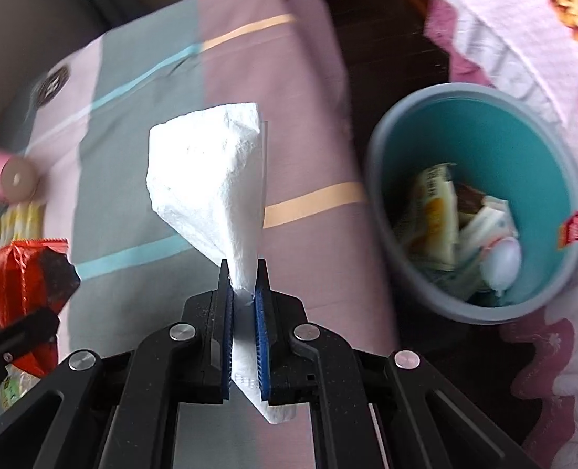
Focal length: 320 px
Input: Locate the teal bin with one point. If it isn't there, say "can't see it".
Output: 473,146
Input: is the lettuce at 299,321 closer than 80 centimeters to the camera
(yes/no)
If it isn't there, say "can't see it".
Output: can't see it
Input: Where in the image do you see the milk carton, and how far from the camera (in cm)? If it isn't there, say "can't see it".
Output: can't see it
